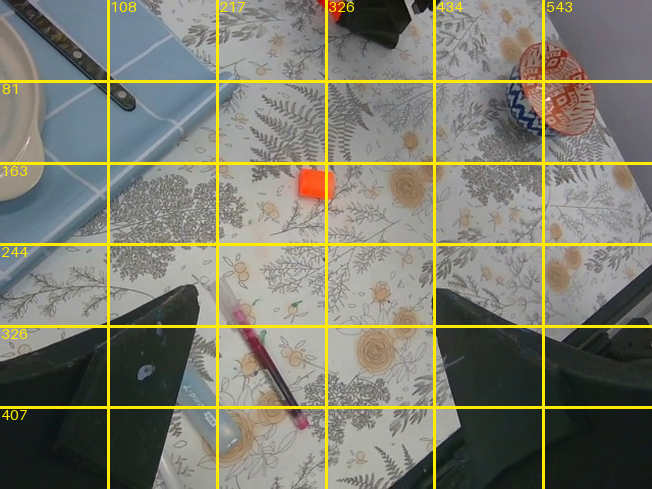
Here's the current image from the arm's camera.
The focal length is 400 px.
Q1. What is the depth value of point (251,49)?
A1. 39.0 centimeters

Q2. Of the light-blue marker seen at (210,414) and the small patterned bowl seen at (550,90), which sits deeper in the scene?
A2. The small patterned bowl

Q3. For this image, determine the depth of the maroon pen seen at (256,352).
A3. 32.6 centimeters

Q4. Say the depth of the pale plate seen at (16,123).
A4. 28.5 centimeters

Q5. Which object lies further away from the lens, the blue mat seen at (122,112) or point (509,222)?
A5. Point (509,222)

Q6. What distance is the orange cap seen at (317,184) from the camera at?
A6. 37.0 centimeters

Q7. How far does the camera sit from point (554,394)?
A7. 7.2 centimeters

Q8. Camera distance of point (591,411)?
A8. 6.3 centimeters

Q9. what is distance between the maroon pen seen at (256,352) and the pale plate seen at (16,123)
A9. 24.5 centimeters

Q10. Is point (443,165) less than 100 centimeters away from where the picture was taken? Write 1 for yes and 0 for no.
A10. 1

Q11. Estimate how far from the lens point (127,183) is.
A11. 31.4 centimeters

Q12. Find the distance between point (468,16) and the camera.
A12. 51.2 centimeters

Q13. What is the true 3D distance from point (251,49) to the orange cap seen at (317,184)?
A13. 15.3 centimeters

